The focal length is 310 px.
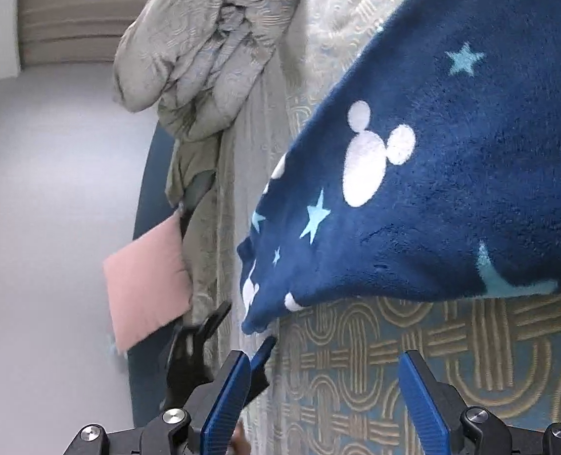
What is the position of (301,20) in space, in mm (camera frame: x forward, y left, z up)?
(468, -22, 384)

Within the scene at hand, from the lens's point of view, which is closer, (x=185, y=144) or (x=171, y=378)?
(x=171, y=378)

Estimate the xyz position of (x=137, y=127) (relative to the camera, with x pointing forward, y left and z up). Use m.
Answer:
(1.660, 0.883, 0.635)

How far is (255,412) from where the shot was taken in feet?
1.429

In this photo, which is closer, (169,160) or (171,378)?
(171,378)

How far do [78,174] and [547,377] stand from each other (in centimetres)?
185.5

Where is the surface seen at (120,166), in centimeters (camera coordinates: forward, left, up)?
(149.7, 87.8, 35.9)

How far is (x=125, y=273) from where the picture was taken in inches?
40.01

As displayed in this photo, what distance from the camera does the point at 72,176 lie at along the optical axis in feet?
4.566

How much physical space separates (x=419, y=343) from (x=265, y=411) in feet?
1.063

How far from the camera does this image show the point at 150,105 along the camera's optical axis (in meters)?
0.847

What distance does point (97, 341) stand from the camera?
3.487ft

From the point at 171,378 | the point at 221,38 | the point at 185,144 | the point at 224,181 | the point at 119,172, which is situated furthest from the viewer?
the point at 119,172

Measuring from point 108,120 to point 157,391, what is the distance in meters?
1.584

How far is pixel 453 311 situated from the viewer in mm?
147

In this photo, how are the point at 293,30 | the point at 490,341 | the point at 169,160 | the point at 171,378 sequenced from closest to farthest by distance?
the point at 490,341, the point at 171,378, the point at 293,30, the point at 169,160

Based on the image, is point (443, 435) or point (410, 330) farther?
point (410, 330)

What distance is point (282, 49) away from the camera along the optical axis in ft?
1.753

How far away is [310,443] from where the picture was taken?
0.264m

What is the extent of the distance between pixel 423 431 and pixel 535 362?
7.0 centimetres

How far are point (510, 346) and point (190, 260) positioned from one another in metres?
0.903

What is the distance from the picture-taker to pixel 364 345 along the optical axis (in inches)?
8.69

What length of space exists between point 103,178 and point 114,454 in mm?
1686
